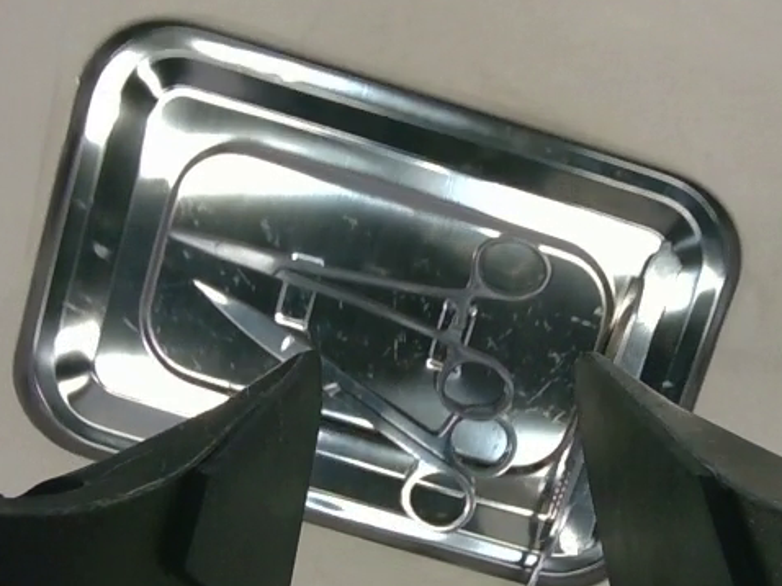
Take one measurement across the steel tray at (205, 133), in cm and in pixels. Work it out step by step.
True size ≈ 16.3 cm
Opposite edges: (308, 514), (431, 100)
Size in the image = sqrt((431 - 308)^2 + (514 - 100)^2) = 432 px
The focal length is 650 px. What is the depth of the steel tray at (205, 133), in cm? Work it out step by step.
Depth = focal length * true size / size in the image = 650 * 16.3 / 432 = 24.5 cm
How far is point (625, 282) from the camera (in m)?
0.241
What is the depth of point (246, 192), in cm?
23.7
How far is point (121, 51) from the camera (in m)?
0.229
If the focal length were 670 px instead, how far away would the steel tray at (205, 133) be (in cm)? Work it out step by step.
Depth = focal length * true size / size in the image = 670 * 16.3 / 432 = 25.3 cm
